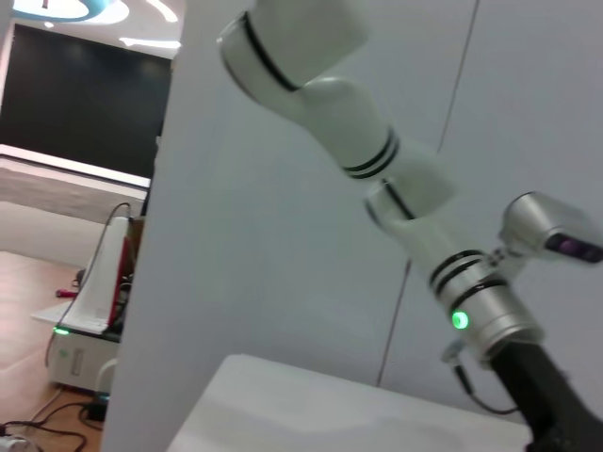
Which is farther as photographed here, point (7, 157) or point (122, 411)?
point (7, 157)

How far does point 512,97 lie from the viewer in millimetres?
740

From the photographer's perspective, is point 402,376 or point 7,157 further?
point 7,157

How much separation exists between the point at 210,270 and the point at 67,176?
13.881 ft

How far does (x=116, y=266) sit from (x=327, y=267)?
4.923 ft

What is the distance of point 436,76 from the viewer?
745 millimetres

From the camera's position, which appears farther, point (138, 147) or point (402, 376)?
point (138, 147)

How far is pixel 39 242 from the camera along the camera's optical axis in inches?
143.45

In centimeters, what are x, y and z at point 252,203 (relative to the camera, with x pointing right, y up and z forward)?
(-7.7, 3.3, 78.5)

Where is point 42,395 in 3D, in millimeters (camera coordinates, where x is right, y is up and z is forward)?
(-895, -570, 1946)

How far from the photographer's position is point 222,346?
0.808m

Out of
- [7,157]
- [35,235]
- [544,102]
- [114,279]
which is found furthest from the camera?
[7,157]

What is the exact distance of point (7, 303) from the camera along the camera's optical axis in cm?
260.5

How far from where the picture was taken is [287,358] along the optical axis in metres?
0.802

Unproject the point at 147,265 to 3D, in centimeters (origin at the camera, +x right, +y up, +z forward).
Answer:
(-22.6, -5.3, 80.7)

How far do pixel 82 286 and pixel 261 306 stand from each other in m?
1.540

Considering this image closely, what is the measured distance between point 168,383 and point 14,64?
4.523 m

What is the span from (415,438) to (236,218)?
1.186 ft

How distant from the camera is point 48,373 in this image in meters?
2.038

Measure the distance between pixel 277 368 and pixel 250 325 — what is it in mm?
83

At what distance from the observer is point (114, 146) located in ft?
14.923

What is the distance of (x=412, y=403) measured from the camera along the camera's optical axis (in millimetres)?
753

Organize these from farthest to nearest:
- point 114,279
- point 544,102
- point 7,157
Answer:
1. point 7,157
2. point 114,279
3. point 544,102
